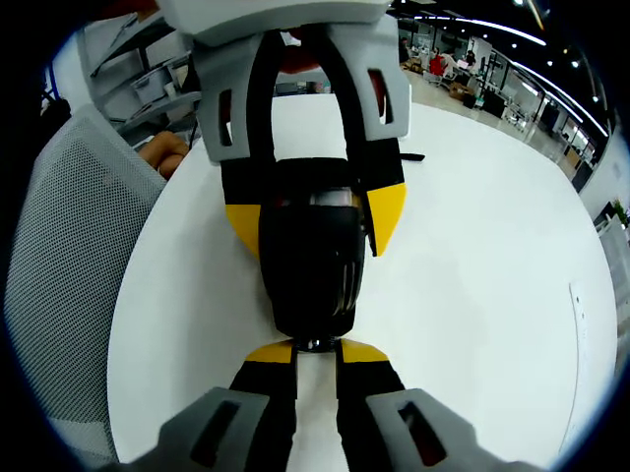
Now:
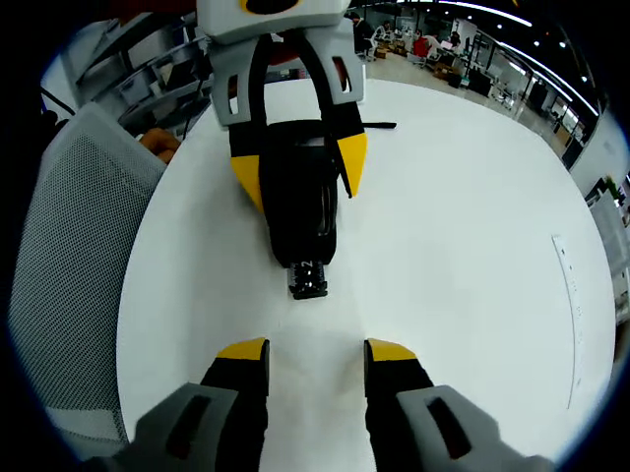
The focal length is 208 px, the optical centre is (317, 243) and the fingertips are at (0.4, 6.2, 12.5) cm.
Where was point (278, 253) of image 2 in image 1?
[280, 327]
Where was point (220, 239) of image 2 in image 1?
[220, 277]
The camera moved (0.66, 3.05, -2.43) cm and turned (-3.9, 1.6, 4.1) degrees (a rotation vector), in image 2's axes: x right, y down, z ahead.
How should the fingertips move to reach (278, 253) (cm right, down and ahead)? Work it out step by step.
Match in image 1: (280, 327)
Lens distortion: small
Without the rotation = (280, 327) rotated by (3.9, -1.6, -4.1) degrees = (280, 314)
Disparity in y = 314 − 253 = 61 px
Pixels from centre = 314 − 243 = 71 px
Depth = (focal length × move down − pixels from centre × move ahead) / disparity = (208 × 3.05 − 71 × (-2.43)) / 61 = (634.4 − (-172.53)) / 61 = 806.93 / 61 = 13.2 cm
Right of the camera = (x − centre x) × depth / focal length = (278 − 317) × 13.2 / 208 = -2.5 cm
Down from the camera = (y − centre y) × depth / focal length = (253 − 243) × 13.2 / 208 = 0.6 cm
From the fingertips = (right, down, depth) − fingertips = (-2.5, 0.6, 13.2) − (0.4, 6.2, 12.5) = (-2.9, -5.6, 0.7) cm
If I closed now, would that point be between the fingertips? no
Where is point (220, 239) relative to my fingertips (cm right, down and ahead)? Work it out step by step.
Match in image 1: (220, 277)
Lens distortion: too large to triangulate
Depth by eye ≈ 17.0 cm
Right of the camera ≈ -8.6 cm
Down from the camera ≈ -0.4 cm
From the fingertips = (right, down, depth) − fingertips = (-8.6, -0.4, 17.0) − (0.4, 6.2, 12.5) = (-9.0, -6.6, 4.5) cm
If I closed now, would that point be between the fingertips? no
